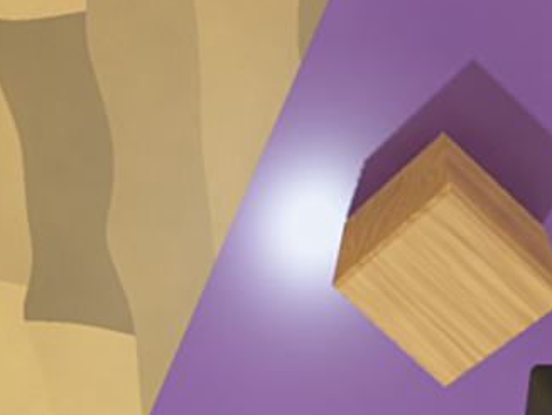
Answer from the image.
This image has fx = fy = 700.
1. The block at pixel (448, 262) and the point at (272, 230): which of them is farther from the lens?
the point at (272, 230)
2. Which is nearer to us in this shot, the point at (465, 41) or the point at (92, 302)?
the point at (465, 41)
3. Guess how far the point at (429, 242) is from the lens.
17cm
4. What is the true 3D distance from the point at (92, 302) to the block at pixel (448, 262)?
13cm
